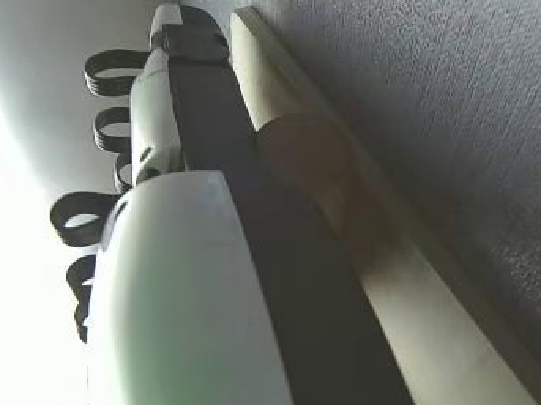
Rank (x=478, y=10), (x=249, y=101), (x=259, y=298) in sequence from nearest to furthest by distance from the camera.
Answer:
(x=259, y=298) < (x=478, y=10) < (x=249, y=101)

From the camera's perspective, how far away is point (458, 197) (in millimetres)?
108

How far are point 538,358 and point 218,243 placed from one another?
0.08 m

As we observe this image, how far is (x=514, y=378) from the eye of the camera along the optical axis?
9.9 cm

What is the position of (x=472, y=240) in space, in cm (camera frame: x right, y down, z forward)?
(4.5, 0.8, 10.8)

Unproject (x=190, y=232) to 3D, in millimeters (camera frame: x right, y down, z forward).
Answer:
(-11, 4, 69)

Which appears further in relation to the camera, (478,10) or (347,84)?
(347,84)

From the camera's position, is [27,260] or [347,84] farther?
[27,260]

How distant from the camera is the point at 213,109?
11.4cm

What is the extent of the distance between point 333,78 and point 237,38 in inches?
2.29

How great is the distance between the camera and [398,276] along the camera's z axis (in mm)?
132

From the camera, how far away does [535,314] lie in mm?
96

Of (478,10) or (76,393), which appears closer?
(478,10)

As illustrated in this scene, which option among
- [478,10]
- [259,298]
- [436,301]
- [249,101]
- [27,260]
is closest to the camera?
[259,298]

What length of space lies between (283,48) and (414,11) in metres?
0.07

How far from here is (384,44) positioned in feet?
0.39

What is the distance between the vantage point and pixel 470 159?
3.98 inches

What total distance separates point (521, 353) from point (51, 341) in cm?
40.8

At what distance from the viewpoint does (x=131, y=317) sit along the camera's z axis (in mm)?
63

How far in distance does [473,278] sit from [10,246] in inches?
12.59

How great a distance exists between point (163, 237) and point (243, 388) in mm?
25

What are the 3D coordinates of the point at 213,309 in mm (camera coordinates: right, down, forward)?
(-7, 13, 60)

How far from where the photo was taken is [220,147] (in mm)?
103
